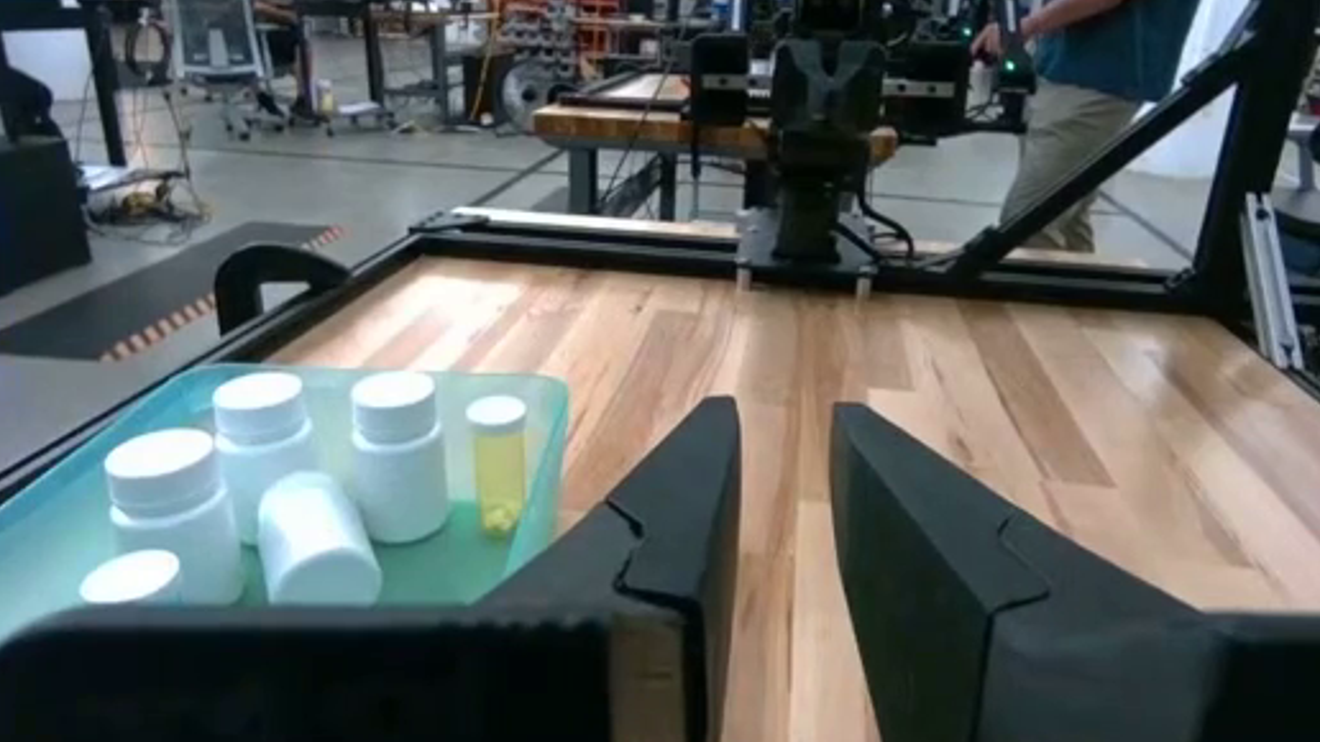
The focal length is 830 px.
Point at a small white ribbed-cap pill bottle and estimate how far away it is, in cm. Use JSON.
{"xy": [321, 571], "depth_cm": 31.6}
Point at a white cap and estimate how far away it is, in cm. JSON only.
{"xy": [259, 408], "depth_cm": 35.6}
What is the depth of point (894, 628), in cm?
7.9
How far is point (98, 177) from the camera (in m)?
3.683
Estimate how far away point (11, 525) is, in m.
0.301
